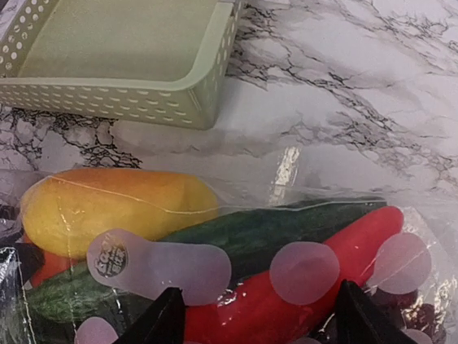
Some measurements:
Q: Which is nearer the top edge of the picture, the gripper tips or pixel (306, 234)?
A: pixel (306, 234)
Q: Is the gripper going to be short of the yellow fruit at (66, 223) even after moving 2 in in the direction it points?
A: no
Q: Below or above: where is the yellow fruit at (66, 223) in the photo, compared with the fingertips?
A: above
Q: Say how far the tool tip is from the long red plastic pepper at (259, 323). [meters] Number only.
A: 0.010
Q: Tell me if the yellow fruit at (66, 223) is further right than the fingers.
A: no
